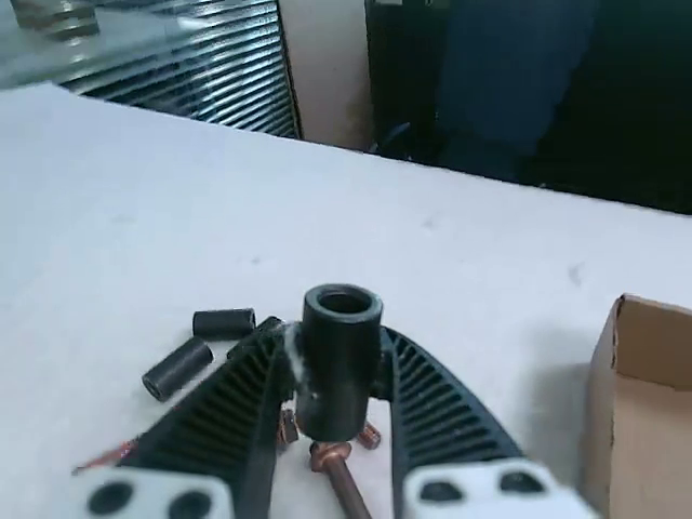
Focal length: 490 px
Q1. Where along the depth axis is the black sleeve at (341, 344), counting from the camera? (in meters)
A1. About 0.116 meters

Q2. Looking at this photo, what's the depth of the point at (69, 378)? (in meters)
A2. About 0.261 meters

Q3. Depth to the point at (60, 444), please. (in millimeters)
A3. About 231 millimeters

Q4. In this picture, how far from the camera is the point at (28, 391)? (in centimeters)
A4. About 25.2 centimeters

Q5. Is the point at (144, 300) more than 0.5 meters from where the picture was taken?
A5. Nope

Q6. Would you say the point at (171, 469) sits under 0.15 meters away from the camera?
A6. Yep

